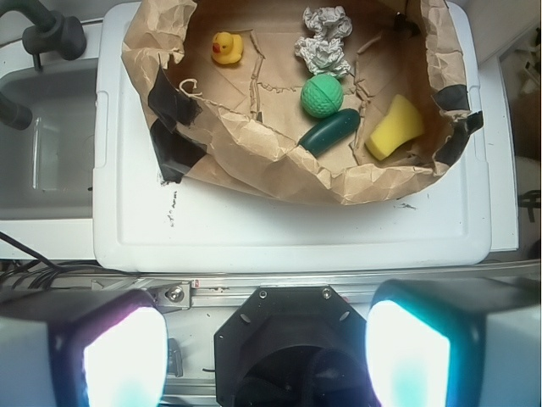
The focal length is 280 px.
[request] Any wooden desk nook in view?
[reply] No
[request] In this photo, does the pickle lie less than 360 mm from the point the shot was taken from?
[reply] Yes
